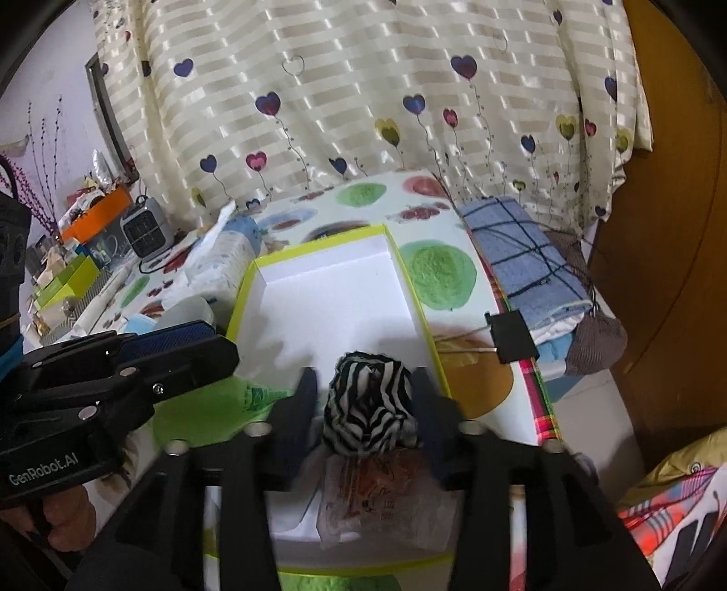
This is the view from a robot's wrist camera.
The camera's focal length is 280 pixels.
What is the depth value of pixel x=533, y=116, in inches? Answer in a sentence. Pixel x=533, y=116 appears at a camera distance of 18.1 inches.
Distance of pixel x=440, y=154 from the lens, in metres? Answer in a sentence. The distance between the lens and pixel x=440, y=154 is 0.541 metres.
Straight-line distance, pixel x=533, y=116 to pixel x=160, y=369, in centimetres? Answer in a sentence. The actual distance between pixel x=533, y=116 and pixel x=160, y=369 is close to 77.6 centimetres.
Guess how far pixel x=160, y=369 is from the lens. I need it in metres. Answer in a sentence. In camera coordinates, pixel x=160, y=369 has a depth of 0.083 metres.
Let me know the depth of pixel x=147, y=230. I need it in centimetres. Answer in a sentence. Pixel x=147, y=230 lies at roughly 47.3 centimetres from the camera.
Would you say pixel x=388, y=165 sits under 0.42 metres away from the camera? Nope
